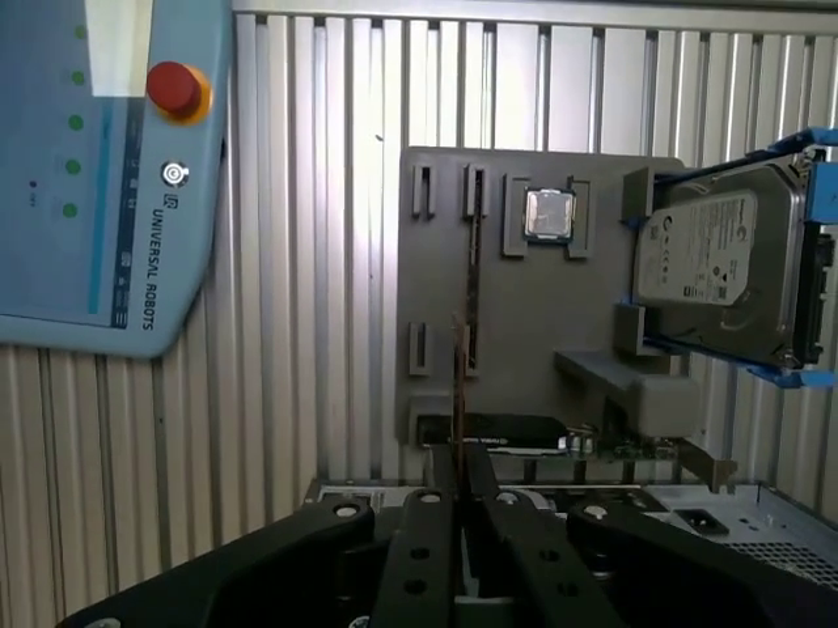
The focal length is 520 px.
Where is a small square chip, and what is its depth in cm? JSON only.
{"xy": [547, 215], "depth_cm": 36.0}
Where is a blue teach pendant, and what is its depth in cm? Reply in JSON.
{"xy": [104, 170], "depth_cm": 33.1}
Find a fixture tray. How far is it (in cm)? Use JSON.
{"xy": [524, 329], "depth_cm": 37.9}
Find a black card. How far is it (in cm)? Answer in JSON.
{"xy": [511, 428], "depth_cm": 33.1}
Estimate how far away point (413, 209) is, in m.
0.365
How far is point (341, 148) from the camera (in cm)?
36.7
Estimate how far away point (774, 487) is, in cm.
41.2
